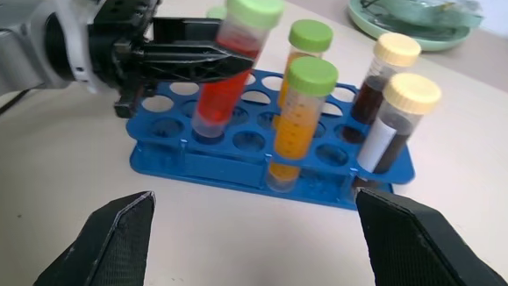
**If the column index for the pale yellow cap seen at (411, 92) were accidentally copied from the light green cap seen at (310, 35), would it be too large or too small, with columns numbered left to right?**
Too small.

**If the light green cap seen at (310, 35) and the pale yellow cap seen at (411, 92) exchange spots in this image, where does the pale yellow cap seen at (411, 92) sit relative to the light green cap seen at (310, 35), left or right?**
Left.

